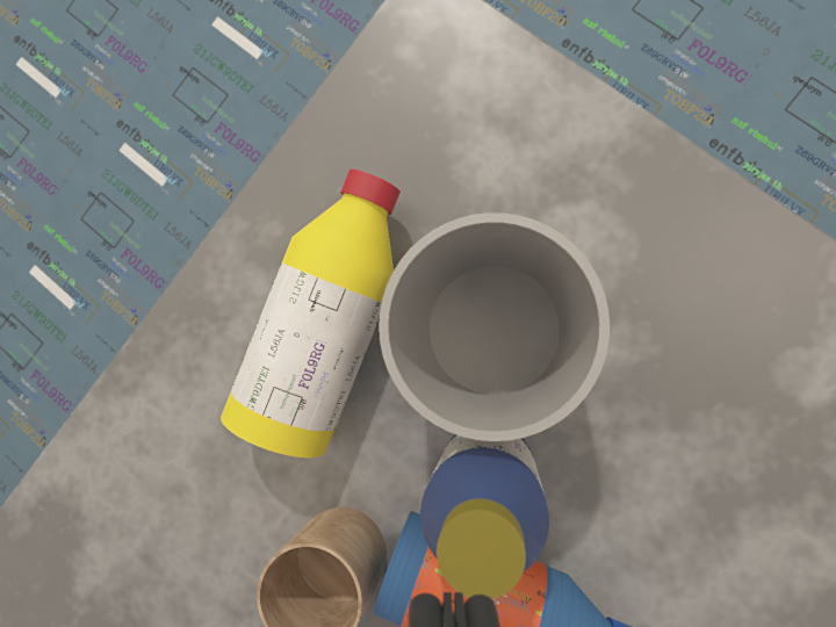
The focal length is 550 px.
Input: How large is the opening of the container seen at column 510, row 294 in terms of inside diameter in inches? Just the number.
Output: 3.3
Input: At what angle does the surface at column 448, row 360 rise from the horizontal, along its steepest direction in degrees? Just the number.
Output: 0
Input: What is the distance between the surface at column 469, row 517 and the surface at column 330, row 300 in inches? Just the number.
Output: 5.0
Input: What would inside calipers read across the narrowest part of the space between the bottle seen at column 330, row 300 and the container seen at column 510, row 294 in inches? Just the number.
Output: 0.7
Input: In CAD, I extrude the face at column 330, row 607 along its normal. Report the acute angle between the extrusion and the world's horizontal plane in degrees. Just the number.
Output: 0
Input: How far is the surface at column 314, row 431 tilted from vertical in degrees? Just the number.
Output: 34
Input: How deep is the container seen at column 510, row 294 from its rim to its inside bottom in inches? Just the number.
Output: 3.6
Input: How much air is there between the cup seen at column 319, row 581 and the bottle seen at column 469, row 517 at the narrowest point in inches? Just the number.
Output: 1.8
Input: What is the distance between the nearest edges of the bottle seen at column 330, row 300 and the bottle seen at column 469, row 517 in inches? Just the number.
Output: 2.3
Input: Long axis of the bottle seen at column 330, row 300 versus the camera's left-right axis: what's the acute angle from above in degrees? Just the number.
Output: 68
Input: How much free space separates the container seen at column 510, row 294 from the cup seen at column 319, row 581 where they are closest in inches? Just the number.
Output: 3.4
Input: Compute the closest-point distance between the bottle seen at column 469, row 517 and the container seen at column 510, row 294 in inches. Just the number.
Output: 0.3
